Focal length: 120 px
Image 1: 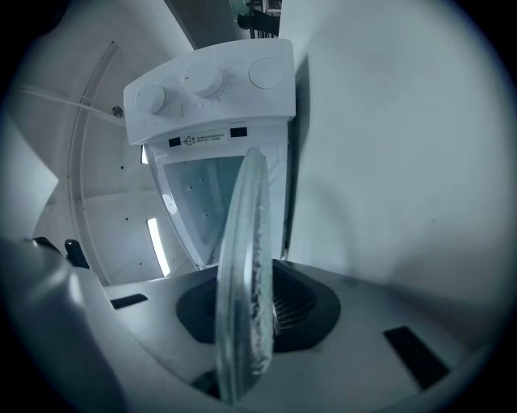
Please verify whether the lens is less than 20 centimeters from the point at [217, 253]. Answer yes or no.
no
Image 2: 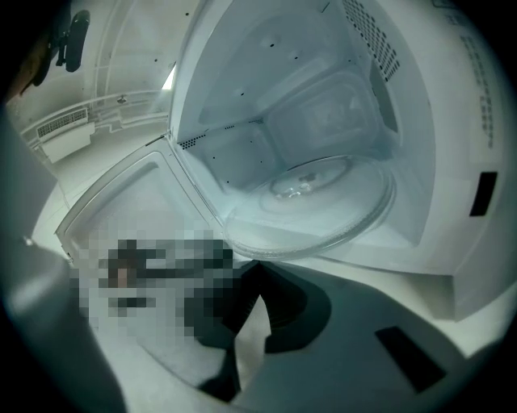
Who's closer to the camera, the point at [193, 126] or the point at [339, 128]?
point at [193, 126]
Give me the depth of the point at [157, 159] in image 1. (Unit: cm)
16.5
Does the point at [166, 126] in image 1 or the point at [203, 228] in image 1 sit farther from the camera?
point at [203, 228] in image 1
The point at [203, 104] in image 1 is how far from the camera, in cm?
10.2
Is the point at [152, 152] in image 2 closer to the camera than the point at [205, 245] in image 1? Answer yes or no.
yes
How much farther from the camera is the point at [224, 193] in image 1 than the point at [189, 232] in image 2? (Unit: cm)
23.6
